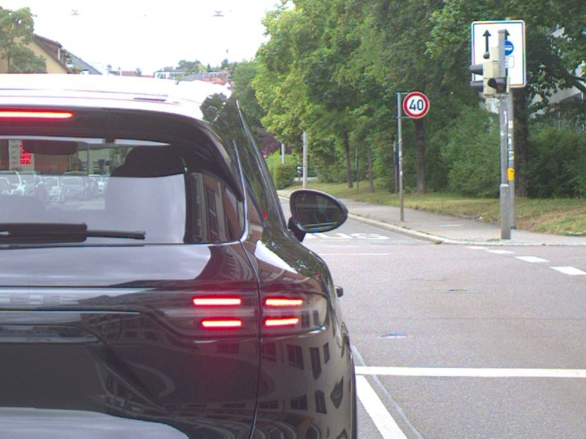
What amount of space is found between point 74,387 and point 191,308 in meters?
0.34

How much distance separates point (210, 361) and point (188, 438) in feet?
0.67

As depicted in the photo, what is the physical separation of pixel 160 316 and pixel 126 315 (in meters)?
0.10

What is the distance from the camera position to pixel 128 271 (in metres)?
5.35

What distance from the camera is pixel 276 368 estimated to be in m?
5.35

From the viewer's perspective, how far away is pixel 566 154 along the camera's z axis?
61.1 meters

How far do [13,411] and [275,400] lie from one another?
0.64 m

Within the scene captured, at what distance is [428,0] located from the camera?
2186 inches

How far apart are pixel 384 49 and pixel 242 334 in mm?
56772

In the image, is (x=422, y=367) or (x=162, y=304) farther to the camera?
(x=422, y=367)

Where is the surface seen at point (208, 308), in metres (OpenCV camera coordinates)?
(-0.21, 0.22, 5.37)

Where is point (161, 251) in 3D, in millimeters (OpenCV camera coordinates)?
(-321, 78, 5374)

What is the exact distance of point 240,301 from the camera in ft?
17.7

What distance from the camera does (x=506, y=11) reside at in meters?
43.5

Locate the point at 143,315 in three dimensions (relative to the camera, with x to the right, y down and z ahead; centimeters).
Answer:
(-36, 23, 534)

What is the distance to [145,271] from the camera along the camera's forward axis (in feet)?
17.4

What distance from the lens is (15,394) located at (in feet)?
17.3

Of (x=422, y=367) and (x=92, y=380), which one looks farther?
(x=422, y=367)

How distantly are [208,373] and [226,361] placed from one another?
0.06 m

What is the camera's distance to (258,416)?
17.7ft
